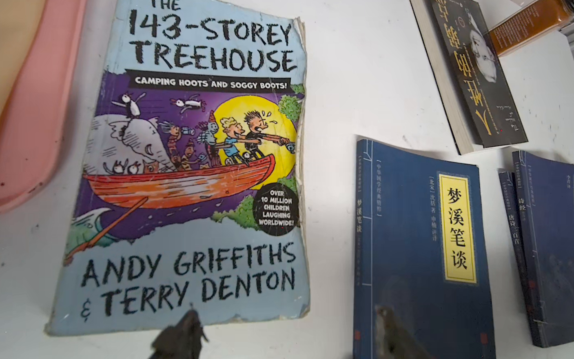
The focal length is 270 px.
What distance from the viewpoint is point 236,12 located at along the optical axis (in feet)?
0.675

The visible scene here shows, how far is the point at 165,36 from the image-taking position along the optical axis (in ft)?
0.619

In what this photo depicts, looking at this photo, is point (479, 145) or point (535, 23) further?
point (535, 23)

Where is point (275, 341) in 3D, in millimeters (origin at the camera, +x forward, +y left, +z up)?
(194, 8, -103)

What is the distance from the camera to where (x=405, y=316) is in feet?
0.775

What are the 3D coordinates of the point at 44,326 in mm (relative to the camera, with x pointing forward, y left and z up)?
(146, 127, -71)

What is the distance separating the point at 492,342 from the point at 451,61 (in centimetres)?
28.3

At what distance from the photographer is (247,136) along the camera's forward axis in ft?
0.638

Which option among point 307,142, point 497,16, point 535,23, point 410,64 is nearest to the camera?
point 307,142

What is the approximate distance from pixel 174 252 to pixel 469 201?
288mm

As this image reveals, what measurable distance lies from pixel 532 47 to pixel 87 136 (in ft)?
2.290

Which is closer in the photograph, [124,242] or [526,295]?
[124,242]

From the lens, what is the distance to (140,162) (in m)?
0.167

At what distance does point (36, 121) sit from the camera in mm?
151

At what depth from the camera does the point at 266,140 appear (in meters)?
0.199

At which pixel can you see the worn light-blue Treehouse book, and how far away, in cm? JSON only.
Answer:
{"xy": [200, 157], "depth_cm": 18.0}

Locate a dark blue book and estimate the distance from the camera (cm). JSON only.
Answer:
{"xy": [421, 254], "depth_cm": 25.4}

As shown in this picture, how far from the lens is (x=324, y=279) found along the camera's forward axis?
0.714 ft
